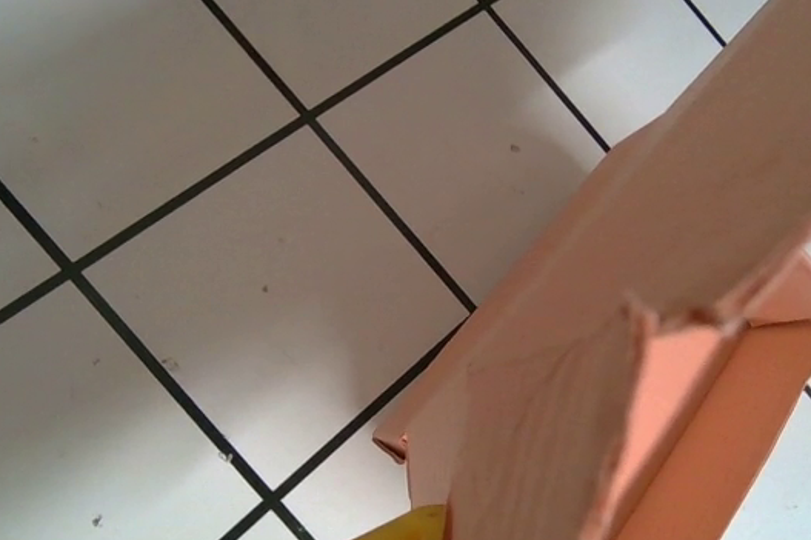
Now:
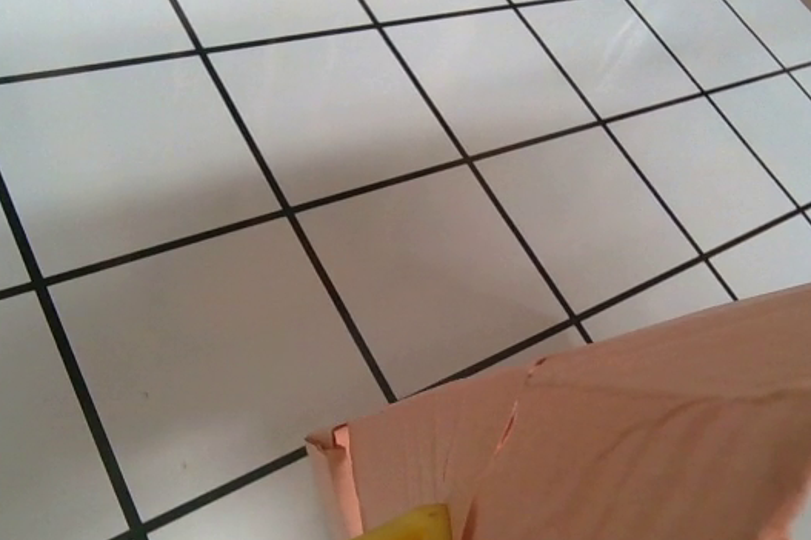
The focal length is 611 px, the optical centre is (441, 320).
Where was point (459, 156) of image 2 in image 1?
out of view
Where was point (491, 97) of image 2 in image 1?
out of view
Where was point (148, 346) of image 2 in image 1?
[20, 89]
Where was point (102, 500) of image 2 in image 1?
[23, 248]
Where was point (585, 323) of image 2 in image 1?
[496, 6]
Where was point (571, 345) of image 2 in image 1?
[484, 30]
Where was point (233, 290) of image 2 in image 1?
[97, 15]
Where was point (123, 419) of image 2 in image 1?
[18, 167]
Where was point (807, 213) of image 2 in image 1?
out of view
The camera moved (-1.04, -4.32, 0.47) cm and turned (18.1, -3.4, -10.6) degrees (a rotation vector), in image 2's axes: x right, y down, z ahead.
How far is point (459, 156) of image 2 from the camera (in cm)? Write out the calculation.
Match in image 1: out of view, so can't triangulate
Depth: about 31.5 cm
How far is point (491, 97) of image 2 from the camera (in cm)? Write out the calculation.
Match in image 1: out of view, so can't triangulate
Depth: about 34.2 cm
